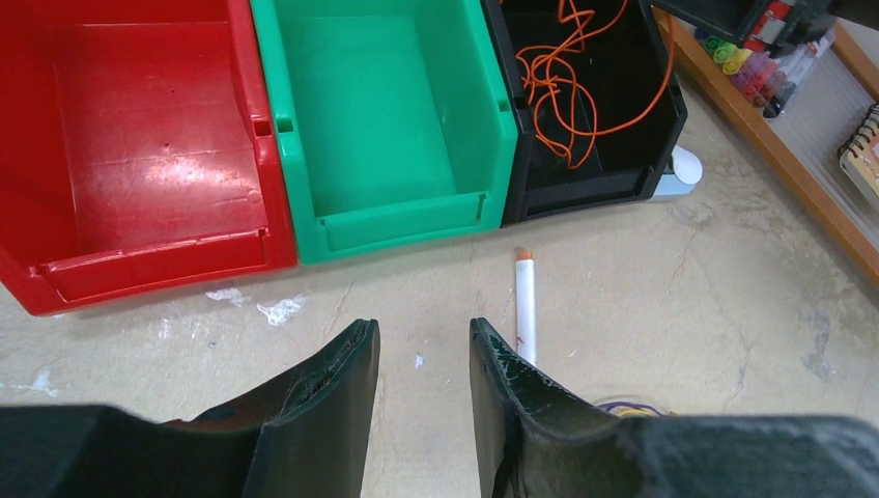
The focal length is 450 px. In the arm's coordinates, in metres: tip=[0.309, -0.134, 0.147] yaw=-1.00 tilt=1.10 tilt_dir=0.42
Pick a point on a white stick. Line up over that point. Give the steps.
White stick: pixel (526, 310)
Spot straight below the gripper: (370, 345)
Offset right in the picture ≈ 0.101 m
Offset up in the picture ≈ 0.023 m
Picture right, in the arm's axes = (cos(yaw), sin(yaw)) = (cos(-1.00), sin(-1.00)) = (0.540, -0.841)
Picture up, in the arm's axes = (-sin(yaw), cos(yaw)) = (0.841, 0.540)
Move = offset right × picture right + offset up × picture up = 0.101 × (0.540, -0.841) + 0.023 × (0.841, 0.540) = (0.074, -0.073) m
Goal = tip + move = (0.309, -0.134) + (0.074, -0.073) = (0.383, -0.207) m
Length of the move = √(0.074² + (-0.073)²) = 0.104 m
Already lined up (within 0.02 m)? 0.104 ≥ 0.02, so no
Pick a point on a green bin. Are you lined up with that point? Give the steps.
Green bin: pixel (392, 113)
Spot straight below the gripper: (370, 345)
Offset right in the picture ≈ 0.007 m
Offset up in the picture ≈ 0.154 m
Picture right, in the arm's axes = (cos(yaw), sin(yaw)) = (cos(-1.00), sin(-1.00)) = (0.540, -0.841)
Picture up, in the arm's axes = (-sin(yaw), cos(yaw)) = (0.841, 0.540)
Move = offset right × picture right + offset up × picture up = 0.007 × (0.540, -0.841) + 0.154 × (0.841, 0.540) = (0.133, 0.077) m
Goal = tip + move = (0.309, -0.134) + (0.133, 0.077) = (0.442, -0.057) m
Length of the move = √(0.133² + 0.077²) = 0.154 m
Lined up (within 0.02 m)? 0.154 ≥ 0.02, so no
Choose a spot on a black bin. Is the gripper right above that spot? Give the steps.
Black bin: pixel (621, 62)
Spot straight below the gripper: (370, 345)
Offset right in the picture ≈ 0.156 m
Offset up in the picture ≈ 0.190 m
Picture right, in the arm's axes = (cos(yaw), sin(yaw)) = (cos(-1.00), sin(-1.00)) = (0.540, -0.841)
Picture up, in the arm's axes = (-sin(yaw), cos(yaw)) = (0.841, 0.540)
Move = offset right × picture right + offset up × picture up = 0.156 × (0.540, -0.841) + 0.190 × (0.841, 0.540) = (0.244, -0.029) m
Goal = tip + move = (0.309, -0.134) + (0.244, -0.029) = (0.553, -0.163) m
Length of the move = √(0.244² + (-0.029)²) = 0.246 m
Lined up (within 0.02 m)? 0.246 ≥ 0.02, so no
